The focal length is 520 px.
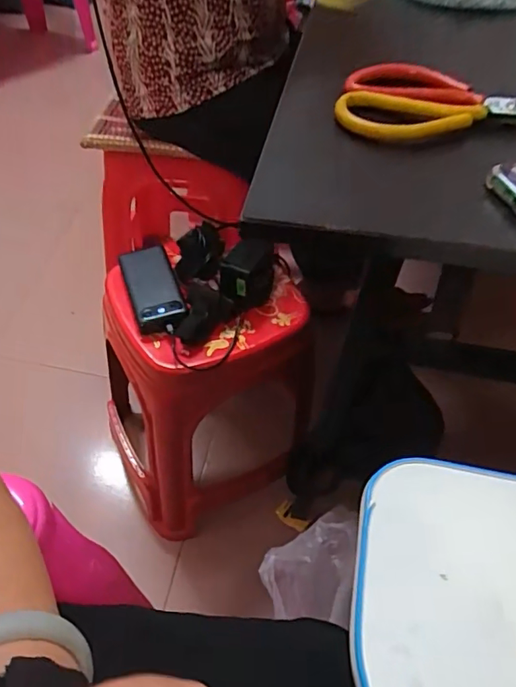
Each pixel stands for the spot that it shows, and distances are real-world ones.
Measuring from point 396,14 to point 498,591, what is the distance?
0.621 meters

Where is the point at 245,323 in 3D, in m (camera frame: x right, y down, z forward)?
(-0.026, -0.022, 0.743)

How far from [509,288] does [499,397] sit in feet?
0.503

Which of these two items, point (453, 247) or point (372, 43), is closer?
point (453, 247)

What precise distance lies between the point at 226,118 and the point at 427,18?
347 mm

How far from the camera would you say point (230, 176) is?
100.2 centimetres

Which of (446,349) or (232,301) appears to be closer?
(446,349)

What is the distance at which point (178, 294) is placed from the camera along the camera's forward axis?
2.447ft

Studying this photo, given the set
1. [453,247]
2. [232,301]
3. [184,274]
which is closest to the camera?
[453,247]

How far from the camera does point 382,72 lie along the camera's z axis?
0.507m

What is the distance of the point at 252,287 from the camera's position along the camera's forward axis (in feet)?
2.389

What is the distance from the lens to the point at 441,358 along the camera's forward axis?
654 millimetres

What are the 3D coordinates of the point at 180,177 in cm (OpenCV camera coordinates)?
(-16.1, -30.9, 102.8)

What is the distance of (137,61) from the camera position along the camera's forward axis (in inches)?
34.37

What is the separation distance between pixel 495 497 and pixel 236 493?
0.633 metres

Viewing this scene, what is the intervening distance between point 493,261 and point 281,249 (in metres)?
0.493

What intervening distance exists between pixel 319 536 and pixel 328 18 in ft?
2.164

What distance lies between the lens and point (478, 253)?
0.373 metres

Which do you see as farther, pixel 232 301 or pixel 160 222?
pixel 160 222

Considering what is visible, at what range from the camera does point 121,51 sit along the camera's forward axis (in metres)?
0.889

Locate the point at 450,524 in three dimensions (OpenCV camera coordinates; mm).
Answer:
(117, 118, 343)

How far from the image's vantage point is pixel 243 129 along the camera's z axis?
926 millimetres

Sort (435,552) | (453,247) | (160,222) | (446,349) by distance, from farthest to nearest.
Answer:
1. (160,222)
2. (446,349)
3. (453,247)
4. (435,552)
